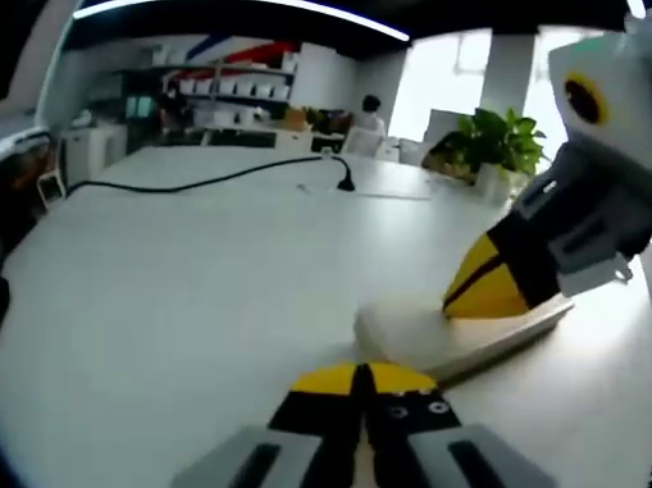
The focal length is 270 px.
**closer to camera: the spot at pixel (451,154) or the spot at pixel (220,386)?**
the spot at pixel (220,386)

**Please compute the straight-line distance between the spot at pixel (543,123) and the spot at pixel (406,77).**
249.2 cm

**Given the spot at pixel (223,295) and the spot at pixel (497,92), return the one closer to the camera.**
the spot at pixel (223,295)

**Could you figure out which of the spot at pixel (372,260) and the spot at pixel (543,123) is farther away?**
the spot at pixel (543,123)

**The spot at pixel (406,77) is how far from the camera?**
353.8 cm

